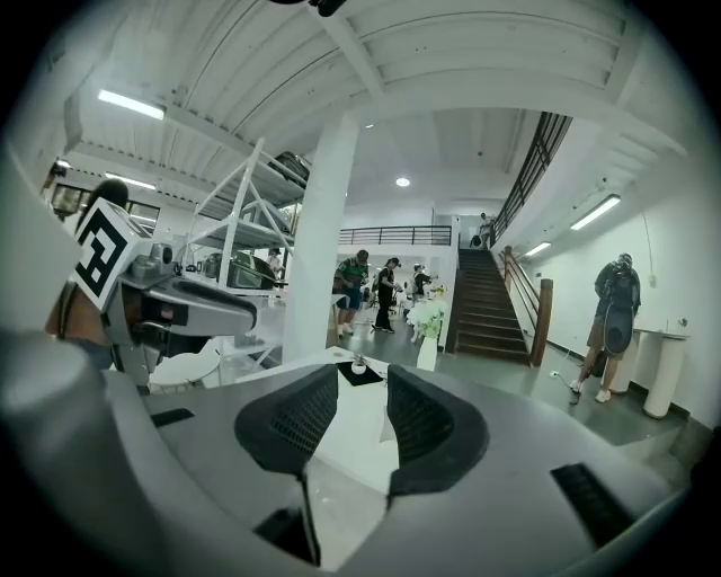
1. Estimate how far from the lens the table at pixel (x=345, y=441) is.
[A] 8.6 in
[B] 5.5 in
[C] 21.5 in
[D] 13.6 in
[D]
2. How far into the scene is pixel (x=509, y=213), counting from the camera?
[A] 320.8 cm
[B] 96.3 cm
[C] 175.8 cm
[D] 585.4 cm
[A]
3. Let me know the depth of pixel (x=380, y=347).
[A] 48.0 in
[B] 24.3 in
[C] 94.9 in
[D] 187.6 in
[C]
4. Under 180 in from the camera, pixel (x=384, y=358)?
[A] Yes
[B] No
[A]
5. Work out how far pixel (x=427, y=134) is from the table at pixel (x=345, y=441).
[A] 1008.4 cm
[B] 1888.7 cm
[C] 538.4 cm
[C]
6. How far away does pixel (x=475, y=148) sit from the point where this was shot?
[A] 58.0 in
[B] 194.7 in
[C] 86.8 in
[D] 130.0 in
[D]
